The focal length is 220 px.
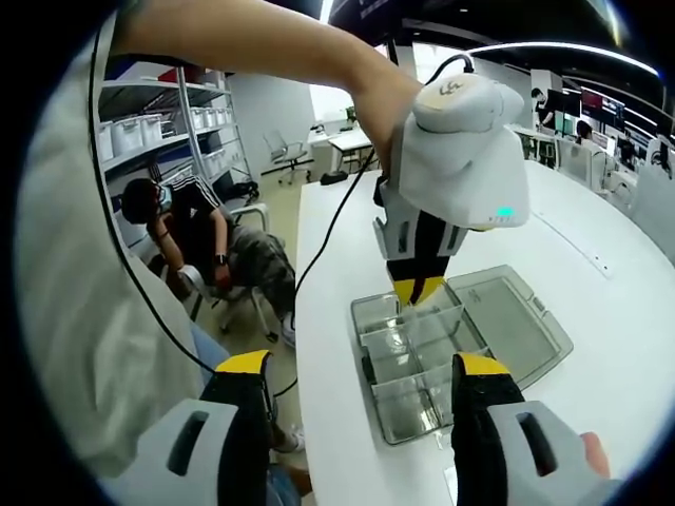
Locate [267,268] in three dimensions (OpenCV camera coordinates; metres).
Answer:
(-0.344, 0.045, 0.830)

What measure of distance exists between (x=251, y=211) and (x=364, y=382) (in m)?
1.209

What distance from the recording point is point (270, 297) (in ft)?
2.950

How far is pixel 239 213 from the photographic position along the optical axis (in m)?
1.189

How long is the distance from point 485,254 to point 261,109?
4286mm

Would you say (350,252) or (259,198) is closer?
(350,252)

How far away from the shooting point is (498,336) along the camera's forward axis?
210mm

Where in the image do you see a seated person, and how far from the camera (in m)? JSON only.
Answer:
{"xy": [200, 248], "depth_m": 0.882}

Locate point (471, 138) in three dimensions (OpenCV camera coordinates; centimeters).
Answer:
(4.3, -4.3, 6.5)

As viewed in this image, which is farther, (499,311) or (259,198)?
(259,198)

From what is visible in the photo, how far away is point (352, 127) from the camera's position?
7.867 feet

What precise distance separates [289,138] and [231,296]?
3.599 metres

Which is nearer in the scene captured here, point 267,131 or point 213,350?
point 213,350

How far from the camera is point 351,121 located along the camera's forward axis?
2.403 meters

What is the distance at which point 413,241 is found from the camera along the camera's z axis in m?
0.172

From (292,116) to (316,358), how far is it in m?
4.212

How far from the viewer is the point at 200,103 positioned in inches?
71.81

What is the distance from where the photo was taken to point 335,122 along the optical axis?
7.481 feet
